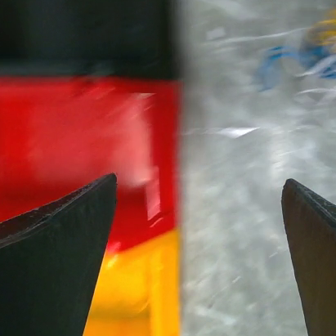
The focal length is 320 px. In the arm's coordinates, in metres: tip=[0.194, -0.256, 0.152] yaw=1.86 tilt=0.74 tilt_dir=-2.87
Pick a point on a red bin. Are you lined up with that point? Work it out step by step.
Red bin: at (57, 129)
Where the gripper would land if lowered straight down: (202, 144)
Error right in the picture ≈ -0.130 m
Error up in the picture ≈ 0.013 m
Picture right, in the arm's axes = (cos(yaw), sin(yaw)) = (cos(1.86), sin(1.86)) = (-0.285, 0.958)
Picture up, in the arm's axes = (-sin(yaw), cos(yaw)) = (-0.958, -0.285)
Move = error right × picture right + error up × picture up = -0.130 × (-0.285, 0.958) + 0.013 × (-0.958, -0.285) = (0.025, -0.128) m
Goal = tip + move = (0.194, -0.256) + (0.025, -0.128) = (0.219, -0.384) m
Distance to move = √(0.025² + (-0.128)²) = 0.130 m
Lined up (within 0.02 m)? 0.130 ≥ 0.02, so no
